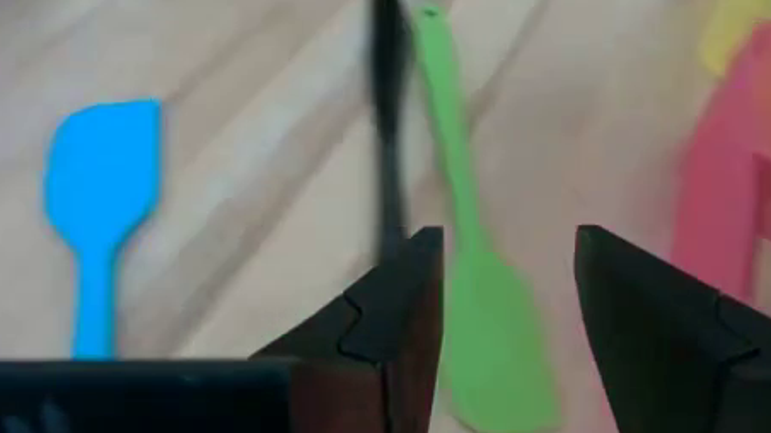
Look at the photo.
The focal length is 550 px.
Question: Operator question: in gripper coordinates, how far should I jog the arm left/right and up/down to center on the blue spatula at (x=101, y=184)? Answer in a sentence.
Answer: Aligning the claw with the blue spatula at (x=101, y=184) in the gripper frame takes 144mm left and 28mm down.

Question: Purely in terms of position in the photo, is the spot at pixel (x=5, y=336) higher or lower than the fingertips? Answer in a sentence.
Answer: In the photo, the spot at pixel (x=5, y=336) appears lower than the fingertips.

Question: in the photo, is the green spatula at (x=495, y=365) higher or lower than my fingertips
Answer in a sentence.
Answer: The green spatula at (x=495, y=365) is lower in the photo.

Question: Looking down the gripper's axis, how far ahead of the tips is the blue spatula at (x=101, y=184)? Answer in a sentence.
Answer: The along-axis distance from the fingertips to the blue spatula at (x=101, y=184) works out to 93mm.

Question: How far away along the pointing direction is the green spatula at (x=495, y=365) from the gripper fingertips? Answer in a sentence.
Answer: The along-axis distance from the fingertips to the green spatula at (x=495, y=365) works out to 62mm.

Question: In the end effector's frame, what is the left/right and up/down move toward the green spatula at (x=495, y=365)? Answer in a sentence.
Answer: The sideways and vertical offset from the gripper's axis to the green spatula at (x=495, y=365) is 4mm right and 85mm down.

